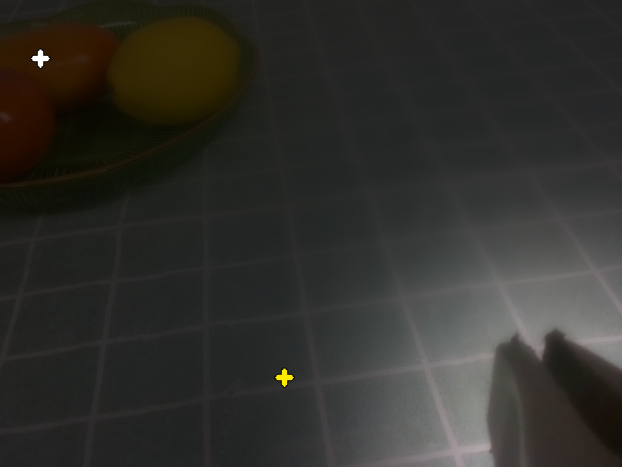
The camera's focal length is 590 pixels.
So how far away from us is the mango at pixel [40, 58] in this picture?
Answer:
38.8 centimeters
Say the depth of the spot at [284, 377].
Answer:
25.5 centimeters
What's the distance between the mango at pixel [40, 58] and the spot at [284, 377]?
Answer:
27.7 centimeters
